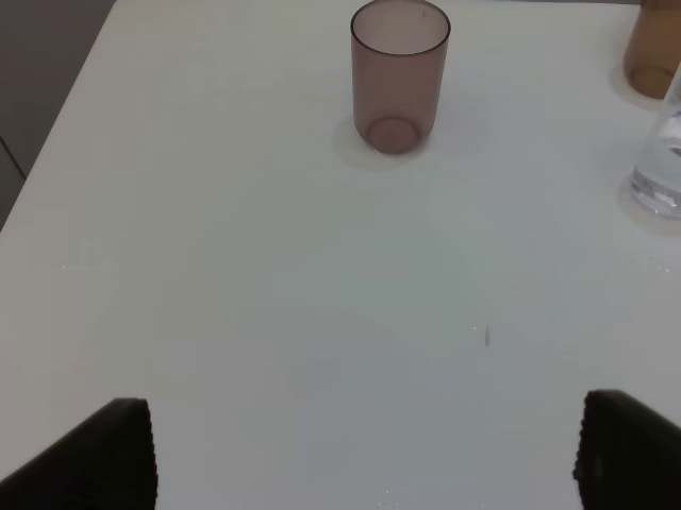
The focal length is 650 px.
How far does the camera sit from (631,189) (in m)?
0.462

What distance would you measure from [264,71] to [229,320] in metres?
0.259

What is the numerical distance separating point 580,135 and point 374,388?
27.2 centimetres

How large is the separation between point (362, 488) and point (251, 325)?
119 millimetres

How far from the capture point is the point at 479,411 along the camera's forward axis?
1.178 ft

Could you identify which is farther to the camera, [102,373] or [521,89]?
[521,89]

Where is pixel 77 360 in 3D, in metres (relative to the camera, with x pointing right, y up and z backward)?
(-0.155, -0.065, -0.386)

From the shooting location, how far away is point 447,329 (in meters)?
0.393

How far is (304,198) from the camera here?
468 mm

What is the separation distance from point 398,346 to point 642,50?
325 millimetres

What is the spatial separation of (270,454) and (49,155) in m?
0.304

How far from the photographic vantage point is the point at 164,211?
1.514 feet

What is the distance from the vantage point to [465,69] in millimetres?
562

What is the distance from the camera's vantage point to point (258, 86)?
0.553 meters

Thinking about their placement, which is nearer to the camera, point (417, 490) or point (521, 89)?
point (417, 490)

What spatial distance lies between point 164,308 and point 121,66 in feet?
0.896

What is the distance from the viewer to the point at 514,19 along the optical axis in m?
0.609

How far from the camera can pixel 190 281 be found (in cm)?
42.2

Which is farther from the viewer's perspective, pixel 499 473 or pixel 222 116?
pixel 222 116

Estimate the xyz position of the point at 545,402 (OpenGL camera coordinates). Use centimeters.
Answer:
(11.4, -8.4, -36.2)

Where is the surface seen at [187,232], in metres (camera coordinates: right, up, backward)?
(-0.105, 0.013, -0.449)
